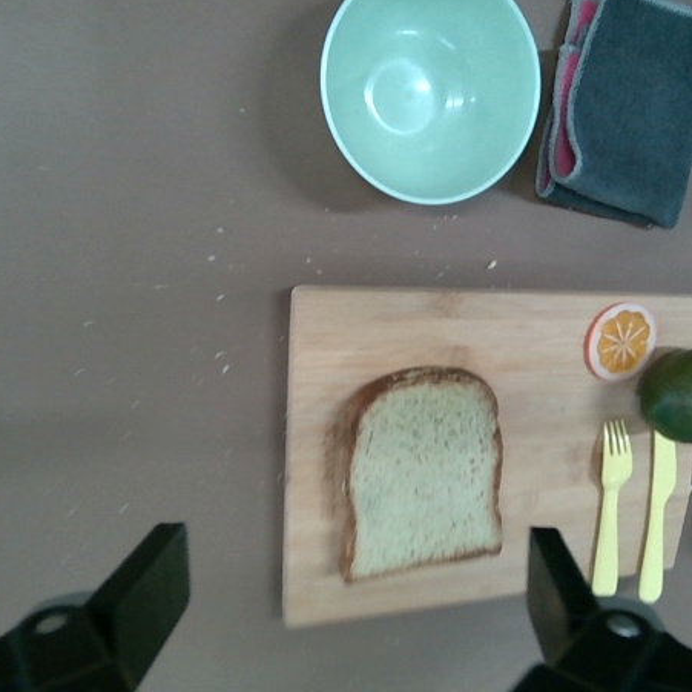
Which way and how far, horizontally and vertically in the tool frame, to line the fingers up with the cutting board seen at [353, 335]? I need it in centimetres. 1.8cm left, 3.0cm up
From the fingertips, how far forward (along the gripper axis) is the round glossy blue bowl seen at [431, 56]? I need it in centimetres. 19.6cm
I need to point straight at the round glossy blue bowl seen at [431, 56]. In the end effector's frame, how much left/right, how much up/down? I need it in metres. 0.029m right, 0.192m up
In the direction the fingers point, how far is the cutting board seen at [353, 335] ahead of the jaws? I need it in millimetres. 213mm
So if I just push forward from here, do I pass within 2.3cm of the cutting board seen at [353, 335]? no
